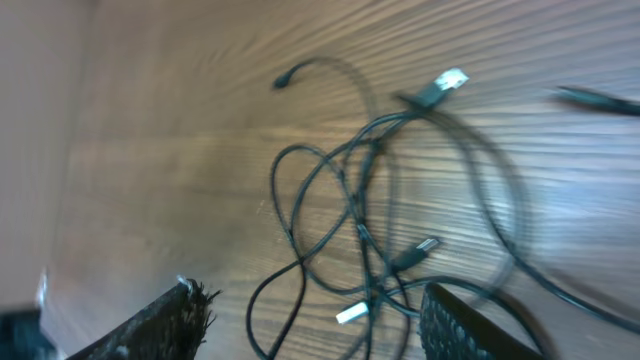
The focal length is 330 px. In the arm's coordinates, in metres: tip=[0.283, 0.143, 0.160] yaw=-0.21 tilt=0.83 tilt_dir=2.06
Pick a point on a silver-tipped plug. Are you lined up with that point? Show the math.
Silver-tipped plug: pixel (350, 315)
Where the gripper would land if lowered straight down: (456, 260)
Error right in the image: about -0.089 m
Error up in the image: about -0.049 m
Image right, in the arm's axes = (cos(yaw), sin(yaw)) = (cos(-0.21), sin(-0.21)) = (0.978, -0.208)
Image up, in the arm's axes = (-sin(yaw), cos(yaw)) = (0.208, 0.978)
Move = error right * image right + error up * image up = -0.089 * (0.978, -0.208) + (-0.049) * (0.208, 0.978) = (-0.097, -0.029) m
New position = tip + move = (0.283, 0.143) + (-0.097, -0.029) = (0.186, 0.114) m
Length of the move = sqrt((-0.097)^2 + (-0.029)^2) = 0.101 m
Lined up (within 0.02 m)? 0.101 >= 0.02, so no
